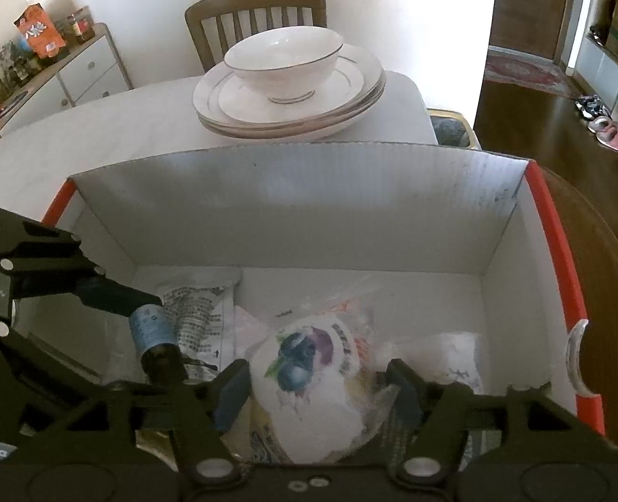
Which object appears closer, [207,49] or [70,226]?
[70,226]

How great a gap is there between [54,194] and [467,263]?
480mm

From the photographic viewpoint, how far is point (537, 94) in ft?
5.649

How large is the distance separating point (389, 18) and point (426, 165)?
99.7 cm

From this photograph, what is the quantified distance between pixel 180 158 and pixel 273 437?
0.480ft

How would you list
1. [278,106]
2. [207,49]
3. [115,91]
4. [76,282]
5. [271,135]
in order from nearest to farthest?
[76,282] < [271,135] < [278,106] < [207,49] < [115,91]

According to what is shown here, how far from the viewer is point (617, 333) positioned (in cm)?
16.6

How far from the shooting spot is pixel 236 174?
0.606 ft

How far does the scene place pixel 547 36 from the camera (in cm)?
185.0

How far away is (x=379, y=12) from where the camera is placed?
0.867 m

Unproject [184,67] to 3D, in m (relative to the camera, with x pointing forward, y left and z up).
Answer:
(1.101, 0.453, 0.678)

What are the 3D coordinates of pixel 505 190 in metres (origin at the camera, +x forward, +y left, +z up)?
(0.162, -0.102, 0.034)

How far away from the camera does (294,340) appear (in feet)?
0.412

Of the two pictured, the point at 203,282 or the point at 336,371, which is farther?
the point at 203,282

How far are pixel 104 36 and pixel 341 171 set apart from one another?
4.302ft

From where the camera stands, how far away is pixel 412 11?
2.759 feet

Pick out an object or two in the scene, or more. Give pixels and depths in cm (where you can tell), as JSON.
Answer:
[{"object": "box", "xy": [295, 208], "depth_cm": 20.1}, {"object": "white packet", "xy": [309, 364], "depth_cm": 12.0}, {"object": "table", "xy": [92, 128], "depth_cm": 45.8}, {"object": "bowl", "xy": [283, 65]}]

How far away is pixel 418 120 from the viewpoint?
1.139 ft
